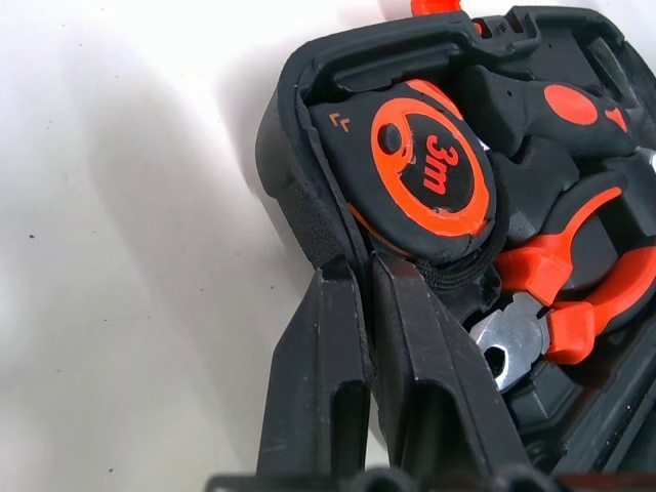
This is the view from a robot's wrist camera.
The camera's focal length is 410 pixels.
[request] What depth would a depth sensor at the camera report for point (148, 301)?
[reply] 119 mm
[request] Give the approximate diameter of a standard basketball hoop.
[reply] About 46 cm (18 inches)
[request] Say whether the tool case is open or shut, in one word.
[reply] Open
[request] I'd like the distance from the camera to the spot seen at (309, 205).
[reply] 102 mm
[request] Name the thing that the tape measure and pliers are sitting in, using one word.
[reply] Case
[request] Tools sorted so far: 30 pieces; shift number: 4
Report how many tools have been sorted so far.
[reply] 30 pieces have been sorted so far.
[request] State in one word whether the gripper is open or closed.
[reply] Closed
[request] Please report the distance between the lens and point (71, 295).
[reply] 112 mm
[request] The spot seen at (309, 205) is how far from point (71, 295)?
[reply] 72 mm
